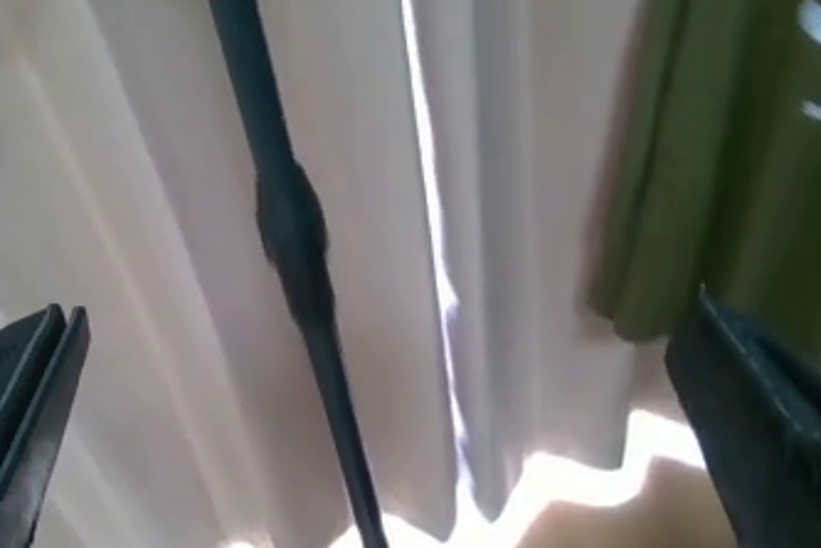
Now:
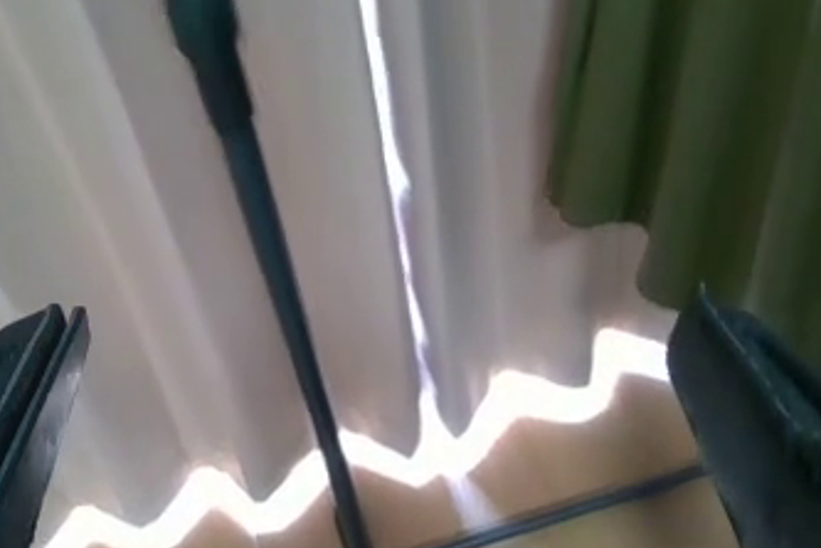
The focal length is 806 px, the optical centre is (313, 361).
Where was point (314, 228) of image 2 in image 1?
[363, 341]
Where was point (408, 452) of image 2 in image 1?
[443, 536]
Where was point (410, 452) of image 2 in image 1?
[445, 536]
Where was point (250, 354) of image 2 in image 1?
[293, 451]
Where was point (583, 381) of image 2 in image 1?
[615, 463]
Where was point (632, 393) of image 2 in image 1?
[664, 478]
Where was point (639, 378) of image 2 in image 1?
[671, 463]
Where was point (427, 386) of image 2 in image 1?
[464, 474]
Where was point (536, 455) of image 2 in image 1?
[570, 541]
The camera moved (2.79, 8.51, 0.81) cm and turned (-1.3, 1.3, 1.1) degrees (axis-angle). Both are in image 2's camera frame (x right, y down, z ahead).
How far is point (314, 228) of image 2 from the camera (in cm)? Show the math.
In image 1: (363, 341)
Lens distortion: small
Corrected for the turn = (363, 341) rotated by (1.3, -1.3, -1.1) degrees = (344, 322)
Parallax in y = 322 - 228 = 94 px
Pixels from centre = 322 - 361 = -39 px
Depth = (focal length * move down - pixels from centre * move ahead) / parallax = (806 * 8.51 - (-39) * 0.81) / 94 = (6859.06 - (-31.59)) / 94 = 6890.65 / 94 = 73.3 cm
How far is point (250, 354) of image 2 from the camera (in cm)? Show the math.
In image 1: (293, 451)
Lens distortion: small
Corrected for the turn = (293, 451) rotated by (1.3, -1.3, -1.1) degrees = (276, 433)
Parallax in y = 433 - 354 = 79 px
Pixels from centre = 433 - 361 = 72 px
Depth = (focal length * move down - pixels from centre * move ahead) / parallax = (806 * 8.51 - 72 * 0.81) / 79 = (6859.06 - 58.32) / 79 = 6800.74 / 79 = 86.1 cm
